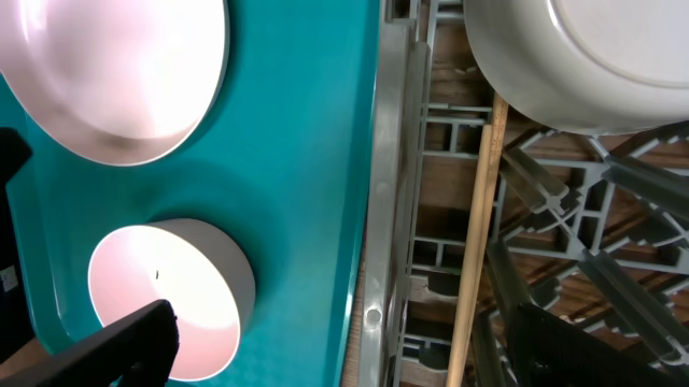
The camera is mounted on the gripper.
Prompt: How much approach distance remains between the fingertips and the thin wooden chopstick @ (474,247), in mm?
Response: Around 83 mm to go.

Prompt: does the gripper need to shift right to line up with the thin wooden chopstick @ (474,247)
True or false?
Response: True.

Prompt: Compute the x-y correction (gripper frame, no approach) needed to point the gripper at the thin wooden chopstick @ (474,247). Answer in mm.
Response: Move the gripper 69 mm to the right and 32 mm down.

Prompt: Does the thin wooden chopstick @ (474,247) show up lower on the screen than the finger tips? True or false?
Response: False.

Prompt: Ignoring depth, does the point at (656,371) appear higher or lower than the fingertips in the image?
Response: In the image, the point at (656,371) appears lower than the fingertips.

